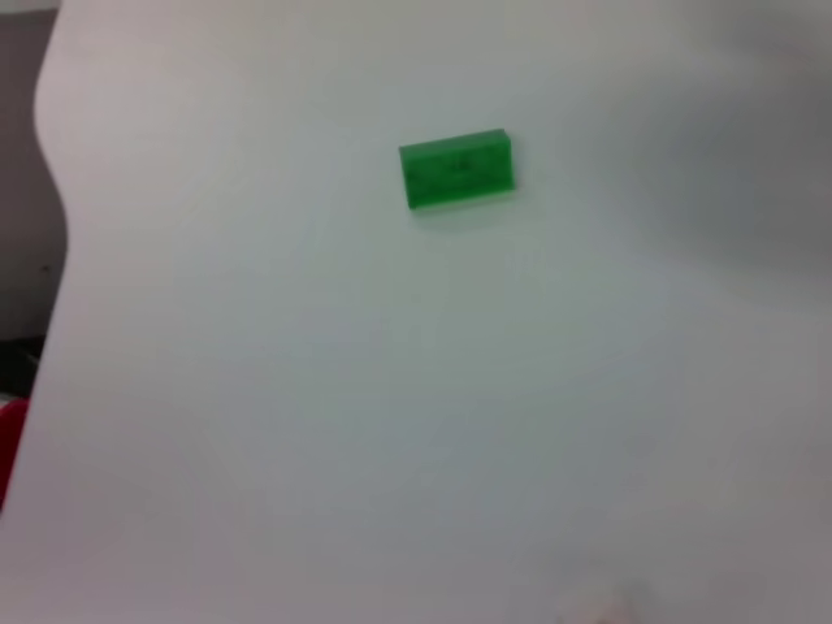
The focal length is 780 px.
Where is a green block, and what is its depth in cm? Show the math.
Position in the image: (460, 168)
Edge pixels: (405, 178), (511, 159)
Size in pixels = sqrt((511 - 405)**2 + (178 - 159)**2) = 108 px
Actual size ~ 3.1 cm
Depth = focal length * actual size / size in pixels = 780 * 3.1 / 108 = 22.4 cm
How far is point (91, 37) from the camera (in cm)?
25.6
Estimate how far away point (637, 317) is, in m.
0.216
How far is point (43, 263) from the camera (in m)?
0.777
